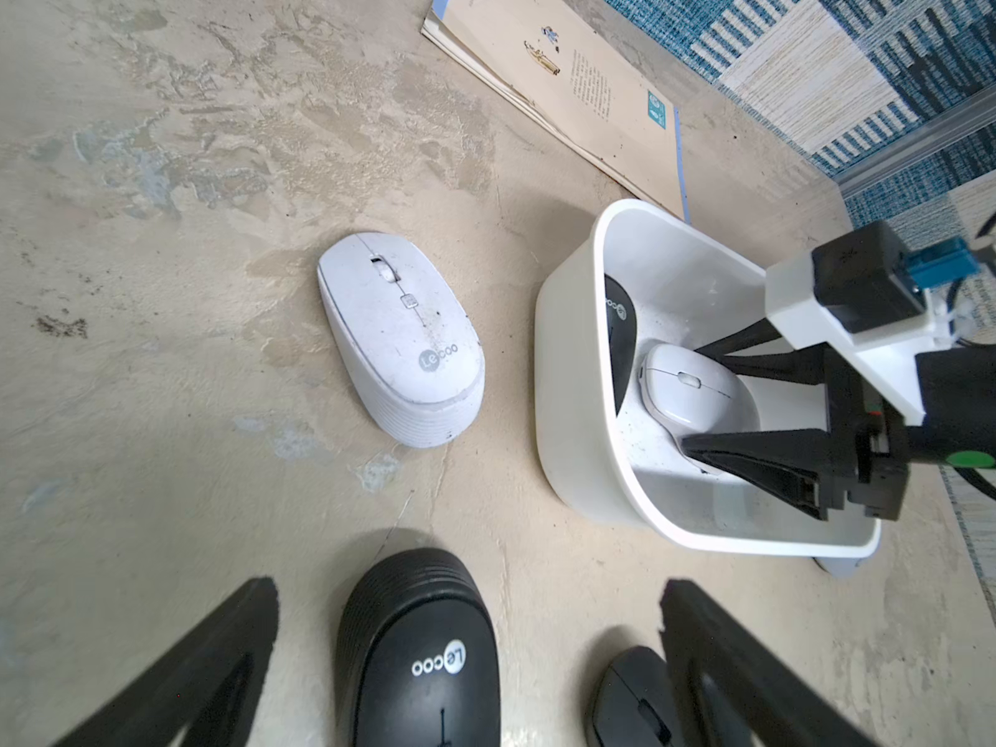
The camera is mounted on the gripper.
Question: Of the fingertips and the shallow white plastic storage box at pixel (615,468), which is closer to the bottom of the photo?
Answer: The fingertips

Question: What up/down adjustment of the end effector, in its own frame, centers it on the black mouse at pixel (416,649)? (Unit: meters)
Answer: 0.055 meters down

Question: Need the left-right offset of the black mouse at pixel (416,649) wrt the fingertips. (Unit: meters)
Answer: 0.020 meters to the left

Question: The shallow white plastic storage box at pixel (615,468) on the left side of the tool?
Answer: No

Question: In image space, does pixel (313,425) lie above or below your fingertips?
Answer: Above

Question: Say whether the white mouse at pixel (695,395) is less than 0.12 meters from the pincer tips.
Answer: No

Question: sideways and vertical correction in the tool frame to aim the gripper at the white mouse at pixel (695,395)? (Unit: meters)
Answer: 0.142 meters to the right, 0.052 meters down

